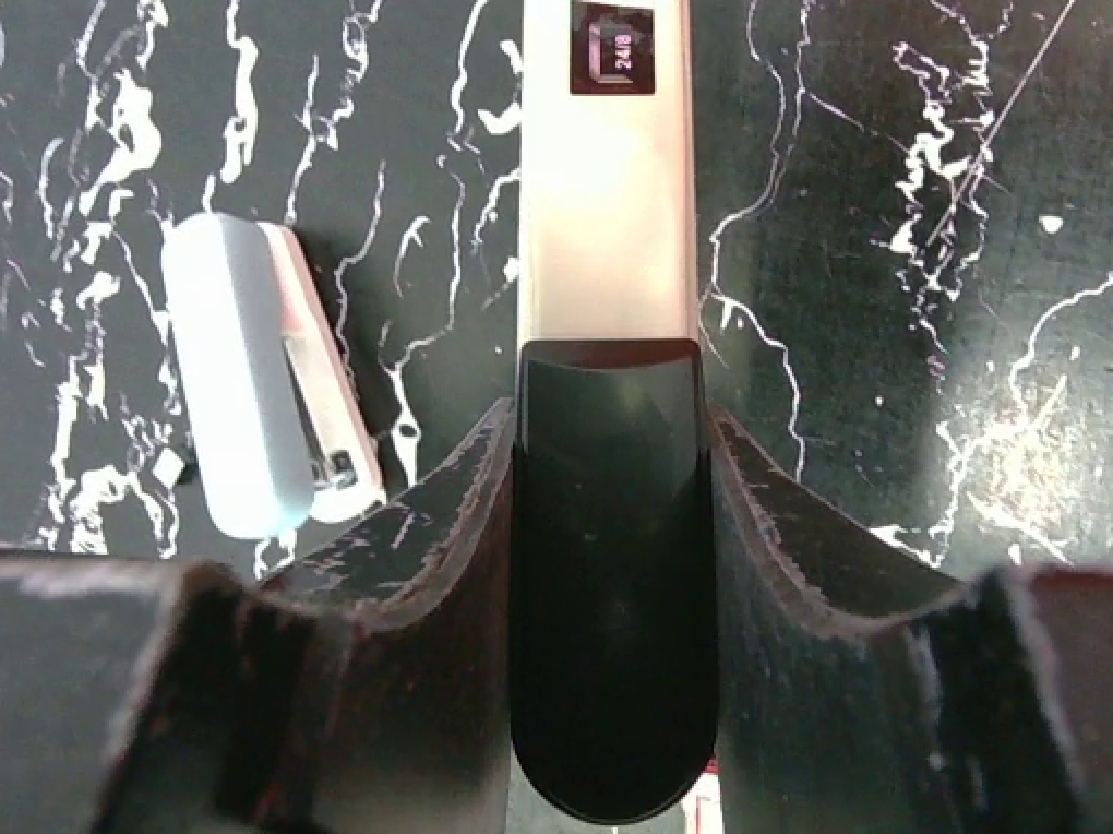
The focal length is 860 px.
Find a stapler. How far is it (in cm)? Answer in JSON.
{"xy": [284, 450], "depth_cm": 25.2}
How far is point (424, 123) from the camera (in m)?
0.285
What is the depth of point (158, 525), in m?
0.324
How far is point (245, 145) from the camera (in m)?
0.310
